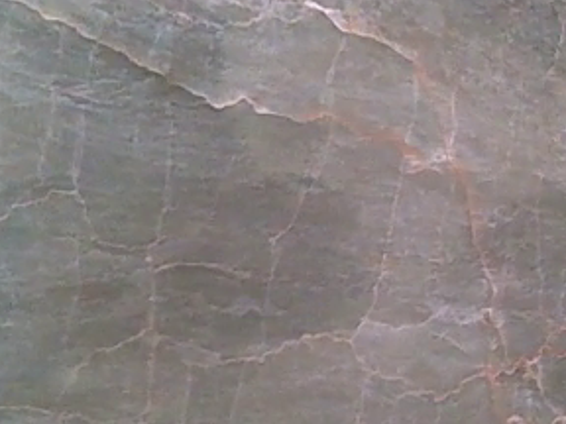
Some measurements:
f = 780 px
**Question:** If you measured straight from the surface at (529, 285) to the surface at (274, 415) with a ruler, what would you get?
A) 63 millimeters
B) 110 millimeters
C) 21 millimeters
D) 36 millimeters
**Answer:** A

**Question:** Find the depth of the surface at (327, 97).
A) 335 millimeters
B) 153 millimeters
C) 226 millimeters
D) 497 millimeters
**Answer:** B

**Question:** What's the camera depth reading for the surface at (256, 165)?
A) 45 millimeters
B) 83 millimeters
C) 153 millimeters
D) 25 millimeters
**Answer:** C

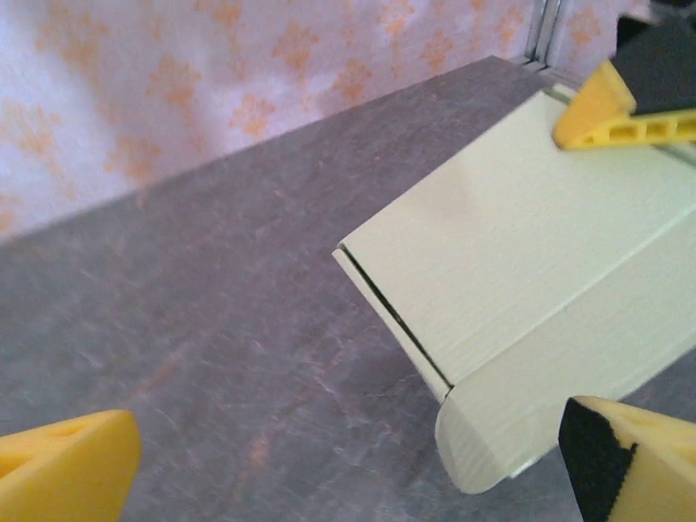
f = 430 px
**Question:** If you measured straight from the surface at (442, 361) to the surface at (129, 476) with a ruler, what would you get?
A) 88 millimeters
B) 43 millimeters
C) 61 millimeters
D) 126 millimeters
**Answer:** D

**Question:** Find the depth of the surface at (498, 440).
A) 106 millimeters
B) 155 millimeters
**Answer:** B

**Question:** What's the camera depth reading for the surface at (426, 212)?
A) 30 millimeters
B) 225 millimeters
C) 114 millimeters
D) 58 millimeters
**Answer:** B

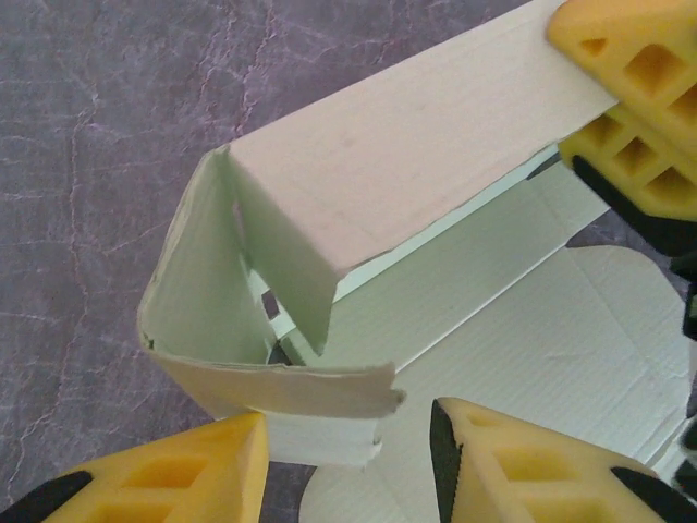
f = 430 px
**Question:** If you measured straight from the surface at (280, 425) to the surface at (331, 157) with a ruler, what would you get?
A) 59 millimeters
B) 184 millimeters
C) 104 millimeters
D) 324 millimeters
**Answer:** A

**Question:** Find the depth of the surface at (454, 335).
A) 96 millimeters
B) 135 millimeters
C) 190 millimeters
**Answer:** C

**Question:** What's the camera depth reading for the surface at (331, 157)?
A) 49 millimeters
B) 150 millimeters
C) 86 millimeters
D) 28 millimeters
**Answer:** C

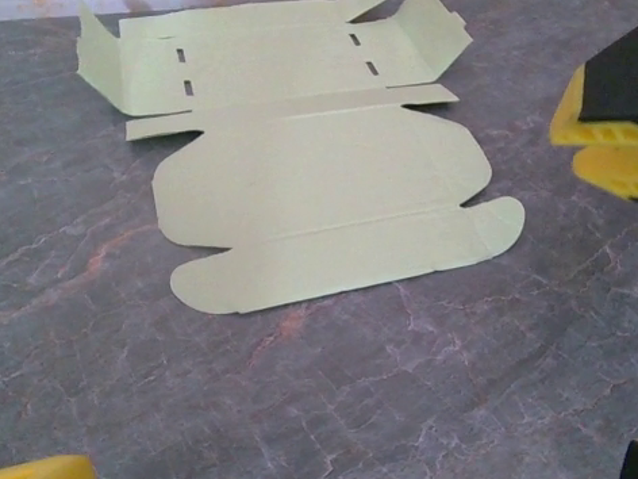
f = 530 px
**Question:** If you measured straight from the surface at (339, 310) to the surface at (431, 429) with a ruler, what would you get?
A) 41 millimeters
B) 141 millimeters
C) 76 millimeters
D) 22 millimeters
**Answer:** C

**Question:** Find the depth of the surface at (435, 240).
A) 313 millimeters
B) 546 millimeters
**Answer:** A

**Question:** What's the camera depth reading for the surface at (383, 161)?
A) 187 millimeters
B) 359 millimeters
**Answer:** B

